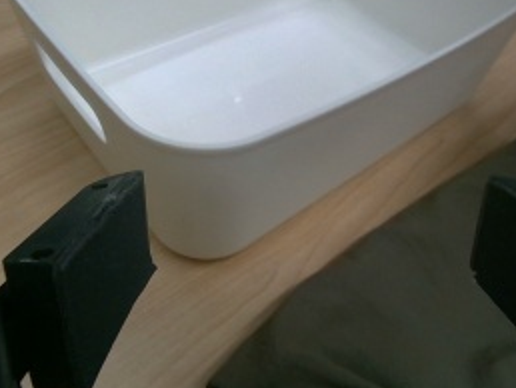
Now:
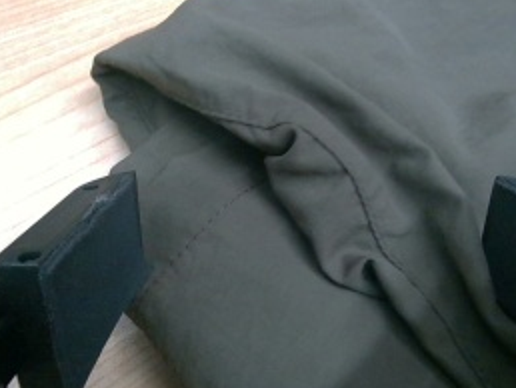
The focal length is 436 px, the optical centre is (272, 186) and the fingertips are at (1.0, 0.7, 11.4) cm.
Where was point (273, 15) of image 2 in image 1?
[318, 315]
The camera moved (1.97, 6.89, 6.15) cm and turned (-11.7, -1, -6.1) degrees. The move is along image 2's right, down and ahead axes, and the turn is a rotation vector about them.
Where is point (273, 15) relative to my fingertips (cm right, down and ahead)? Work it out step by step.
In image 1: (318, 315)
Lens distortion: small
Without the rotation = (318, 315) rotated by (11.7, 1, 6.1) degrees = (315, 227)
Parallax in y = 227 - 15 = 212 px
Pixels from centre = 227 - 186 = 41 px
Depth = (focal length · move down - pixels from centre · move ahead) / parallax = (436 · 6.89 - 41 · 6.15) / 212 = (3004.04 - 252.15) / 212 = 2751.89 / 212 = 13.0 cm
Right of the camera = (x - centre x) · depth / focal length = (273 - 272) · 13.0 / 436 = 0.0 cm
Down from the camera = (y - centre y) · depth / focal length = (15 - 186) · 13.0 / 436 = -5.1 cm
From the fingertips = (right, down, depth) - fingertips = (0.0, -5.1, 13.0) - (1.0, 0.7, 11.4) = (-1.0, -5.8, 1.6) cm
Is that point where the fingertips would close? no
